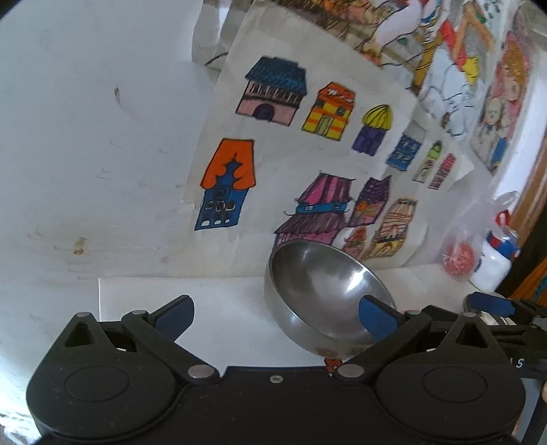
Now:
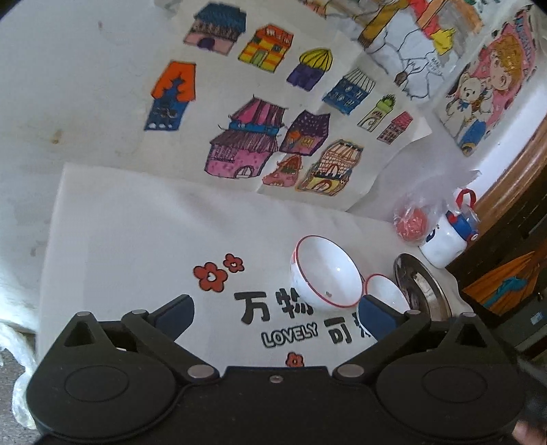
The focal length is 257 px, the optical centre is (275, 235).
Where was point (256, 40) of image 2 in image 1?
[320, 104]
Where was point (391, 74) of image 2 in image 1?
[437, 118]
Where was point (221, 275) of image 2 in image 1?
hidden
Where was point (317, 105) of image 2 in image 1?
[381, 170]
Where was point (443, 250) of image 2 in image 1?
[491, 276]
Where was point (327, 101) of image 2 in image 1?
[389, 163]
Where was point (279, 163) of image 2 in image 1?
[346, 239]
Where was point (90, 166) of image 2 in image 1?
[132, 280]
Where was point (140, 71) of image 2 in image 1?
[182, 156]
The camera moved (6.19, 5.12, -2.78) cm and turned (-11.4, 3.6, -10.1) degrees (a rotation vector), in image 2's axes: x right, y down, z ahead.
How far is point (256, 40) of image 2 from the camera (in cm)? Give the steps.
Same point in image 1: (320, 104)
Lens distortion: too large to triangulate
Depth by eye ≈ 18.6 cm
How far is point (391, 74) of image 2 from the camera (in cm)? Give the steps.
Same point in image 1: (437, 118)
Lens distortion: too large to triangulate
Depth by eye ≈ 25.0 cm
